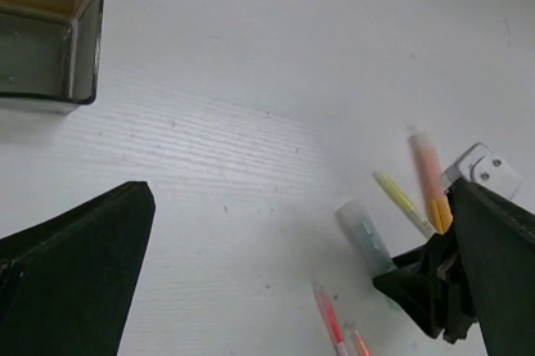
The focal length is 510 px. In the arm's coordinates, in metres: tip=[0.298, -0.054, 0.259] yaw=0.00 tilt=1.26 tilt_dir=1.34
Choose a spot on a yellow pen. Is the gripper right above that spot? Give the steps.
Yellow pen: pixel (392, 190)
Going straight down, the gripper lands at: (105, 250)
Error right in the image ≈ 0.271 m
Error up in the image ≈ 0.071 m
Image right, in the arm's axes = (cos(yaw), sin(yaw)) = (cos(0.00), sin(0.00)) = (1.000, 0.000)
Image up, in the arm's axes = (-sin(yaw), cos(yaw)) = (0.000, 1.000)
Move = error right × image right + error up × image up = 0.271 × (1.000, 0.000) + 0.071 × (0.000, 1.000) = (0.271, 0.071) m
New position = tip + move = (0.298, -0.054) + (0.271, 0.071) = (0.569, 0.017) m
Length of the move = √(0.271² + 0.071²) = 0.280 m
Lined up (within 0.02 m)? 0.280 ≥ 0.02, so no
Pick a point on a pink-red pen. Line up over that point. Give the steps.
Pink-red pen: pixel (324, 303)
Going straight down, the gripper lands at: (105, 250)
Error right in the image ≈ 0.188 m
Error up in the image ≈ -0.038 m
Image right, in the arm's axes = (cos(yaw), sin(yaw)) = (cos(0.00), sin(0.00)) = (1.000, 0.000)
Image up, in the arm's axes = (-sin(yaw), cos(yaw)) = (0.000, 1.000)
Move = error right × image right + error up × image up = 0.188 × (1.000, 0.000) + (-0.038) × (0.000, 1.000) = (0.188, -0.038) m
New position = tip + move = (0.298, -0.054) + (0.188, -0.038) = (0.486, -0.092) m
Length of the move = √(0.188² + (-0.038)²) = 0.192 m
Lined up before the move (within 0.02 m)? 0.192 ≥ 0.02, so no
